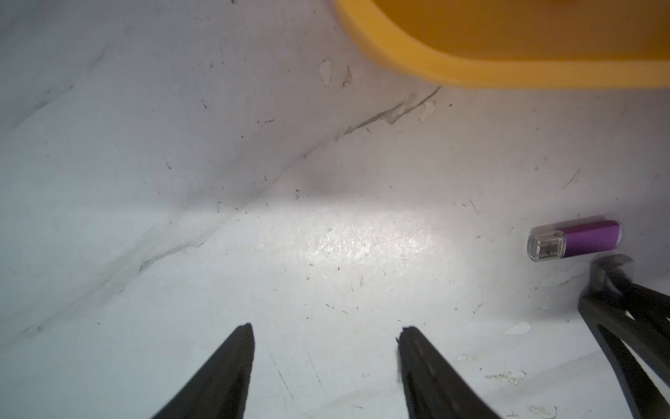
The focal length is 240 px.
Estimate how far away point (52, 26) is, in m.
0.111
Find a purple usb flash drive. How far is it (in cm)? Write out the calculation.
Location: (598, 236)
Edges: (573, 226), (577, 255)
Size in pixels = √((577 − 573)² + (255 − 226)²) = 29 px
Actual size ≈ 1.7 cm
Depth = focal length × actual size / size in pixels = 240 × 1.7 / 29 = 14.1 cm
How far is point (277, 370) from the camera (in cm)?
18.2
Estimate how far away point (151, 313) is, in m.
0.165
